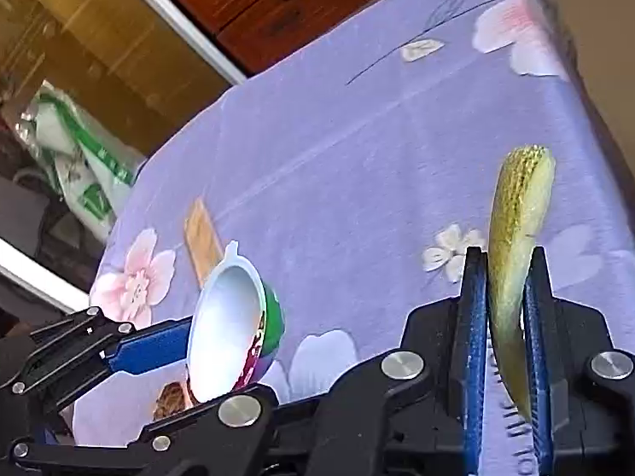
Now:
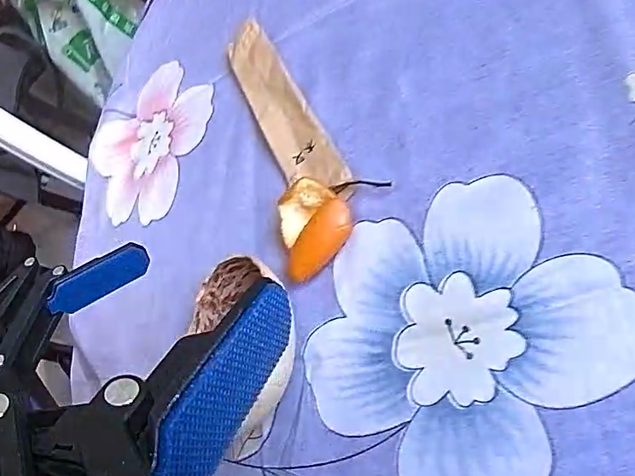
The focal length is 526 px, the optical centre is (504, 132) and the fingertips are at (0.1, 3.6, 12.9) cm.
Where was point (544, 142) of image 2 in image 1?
[367, 305]
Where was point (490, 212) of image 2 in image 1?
[329, 356]
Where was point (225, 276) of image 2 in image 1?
[170, 396]
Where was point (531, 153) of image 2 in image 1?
[358, 313]
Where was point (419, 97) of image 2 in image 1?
[297, 269]
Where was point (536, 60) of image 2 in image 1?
[370, 239]
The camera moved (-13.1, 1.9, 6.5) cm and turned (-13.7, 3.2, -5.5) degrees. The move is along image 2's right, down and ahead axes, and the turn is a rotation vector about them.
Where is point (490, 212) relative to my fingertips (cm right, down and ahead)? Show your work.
Match in image 1: (329, 356)
Lens distortion: too large to triangulate
Estimated depth ≈ 25.1 cm
Right of the camera = (x − centre x) × depth ÷ focal length = (490 − 504) × 25.1 ÷ 526 = -0.7 cm
Down from the camera = (y − centre y) × depth ÷ focal length = (212 − 132) × 25.1 ÷ 526 = 3.8 cm
Offset = (right, down, depth) − fingertips = (-0.7, 3.8, 25.1) − (0.1, 3.6, 12.9) = (-0.8, 0.2, 12.2) cm
Would the fingertips close on that exact spot? no
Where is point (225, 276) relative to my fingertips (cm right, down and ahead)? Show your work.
Match in image 1: (170, 396)
Lens distortion: too large to triangulate
Estimated depth ≈ 27.1 cm
Right of the camera ≈ -16.5 cm
Down from the camera ≈ 8.5 cm
Offset = (right, down, depth) − fingertips = (-16.5, 8.5, 27.1) − (0.1, 3.6, 12.9) = (-16.6, 4.9, 14.2) cm
Would the fingertips close on that exact spot? no
